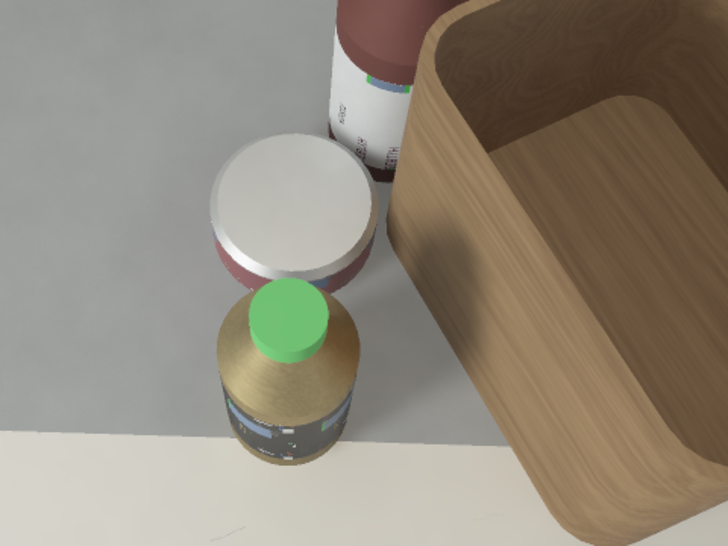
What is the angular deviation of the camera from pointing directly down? 23 degrees
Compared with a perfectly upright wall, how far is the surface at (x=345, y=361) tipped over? 33 degrees
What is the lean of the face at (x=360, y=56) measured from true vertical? 1 degree
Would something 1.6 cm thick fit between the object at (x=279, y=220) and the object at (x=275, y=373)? yes
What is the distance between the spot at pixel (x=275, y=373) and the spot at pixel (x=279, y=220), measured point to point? 12.5 cm
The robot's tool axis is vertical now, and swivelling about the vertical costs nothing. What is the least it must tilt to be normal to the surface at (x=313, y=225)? 0 degrees
